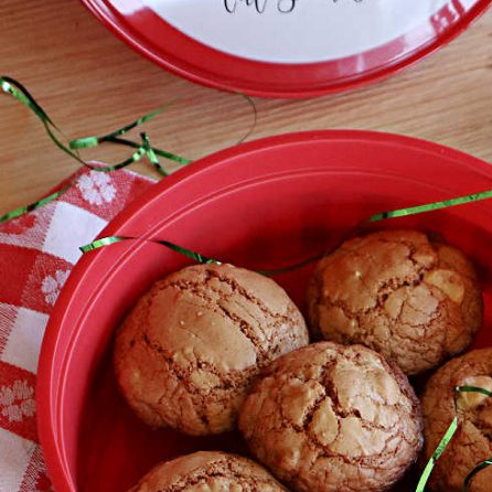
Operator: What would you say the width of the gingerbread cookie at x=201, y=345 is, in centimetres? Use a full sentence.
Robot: The true width of the gingerbread cookie at x=201, y=345 is 6.2 centimetres.
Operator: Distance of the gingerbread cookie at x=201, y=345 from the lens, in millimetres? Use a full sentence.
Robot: The distance between the lens and the gingerbread cookie at x=201, y=345 is 568 millimetres.
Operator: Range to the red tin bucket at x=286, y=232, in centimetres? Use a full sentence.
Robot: Measured from the camera, the red tin bucket at x=286, y=232 is 62.3 centimetres away.
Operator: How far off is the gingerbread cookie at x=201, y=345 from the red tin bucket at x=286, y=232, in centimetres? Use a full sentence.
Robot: Measured in 3D, the distance from the red tin bucket at x=286, y=232 to the gingerbread cookie at x=201, y=345 is 7.4 centimetres.
